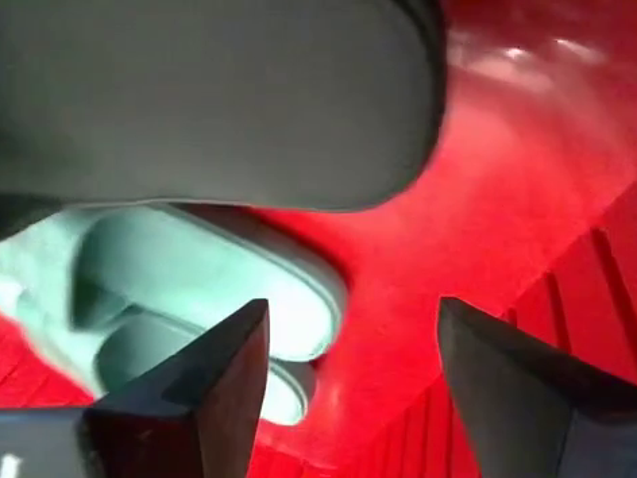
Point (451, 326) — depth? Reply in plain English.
Point (451, 326) has a depth from the camera of 95mm.
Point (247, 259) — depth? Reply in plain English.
Point (247, 259) has a depth from the camera of 236mm.
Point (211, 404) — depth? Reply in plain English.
Point (211, 404) has a depth from the camera of 62mm.
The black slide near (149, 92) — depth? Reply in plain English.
The black slide near (149, 92) has a depth from the camera of 126mm.
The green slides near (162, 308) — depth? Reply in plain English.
The green slides near (162, 308) has a depth from the camera of 280mm.
